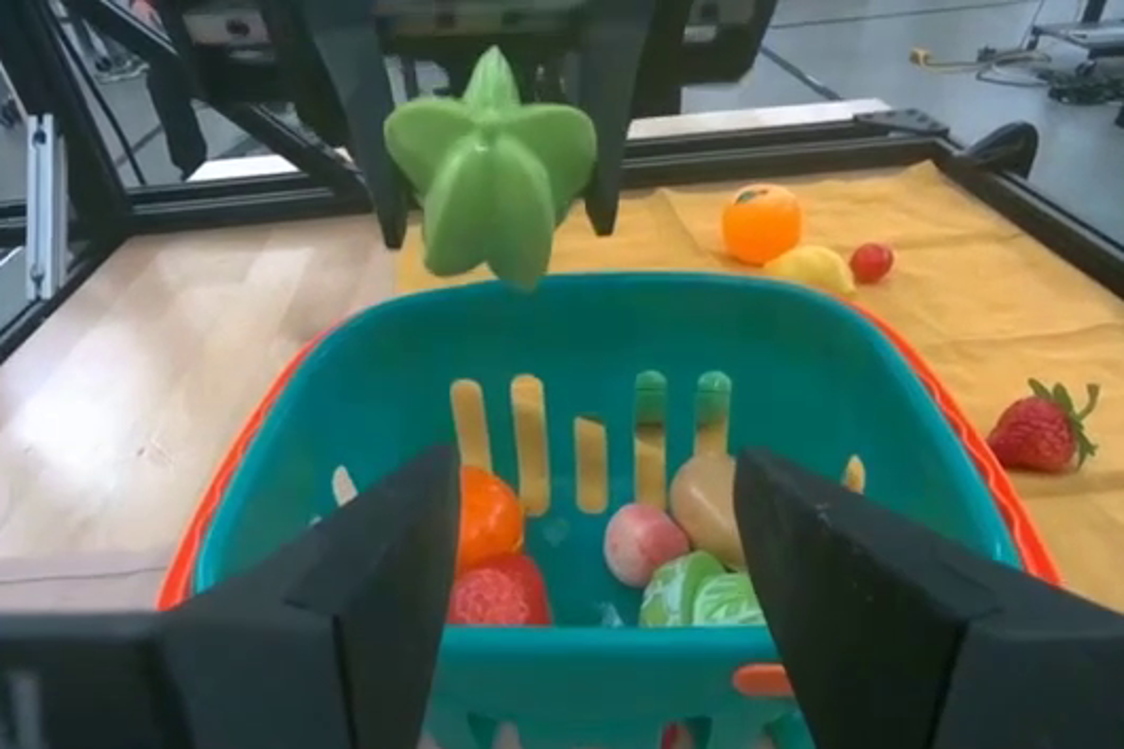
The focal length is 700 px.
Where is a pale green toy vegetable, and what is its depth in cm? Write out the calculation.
Pixel: (495, 155)
Edge pixels: (396, 110), (555, 228)
Size in the image = √((555 − 396)² + (228 − 110)²) = 198 px
Actual size ≈ 4.0 cm
Distance = focal length × actual size / size in the image = 700 × 4.0 / 198 = 14.1 cm
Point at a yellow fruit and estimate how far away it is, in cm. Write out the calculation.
Pixel: (811, 266)
Edge pixels: (779, 256), (850, 277)
Size in the image = √((850 − 779)² + (277 − 256)²) = 74 px
Actual size ≈ 4.2 cm
Distance = focal length × actual size / size in the image = 700 × 4.2 / 74 = 39.7 cm
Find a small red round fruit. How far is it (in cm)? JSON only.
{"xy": [870, 262], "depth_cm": 44.1}
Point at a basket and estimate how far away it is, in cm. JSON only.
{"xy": [838, 395], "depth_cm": 26.2}
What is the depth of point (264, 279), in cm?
52.1
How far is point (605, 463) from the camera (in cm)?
30.6
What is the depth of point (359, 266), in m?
0.525
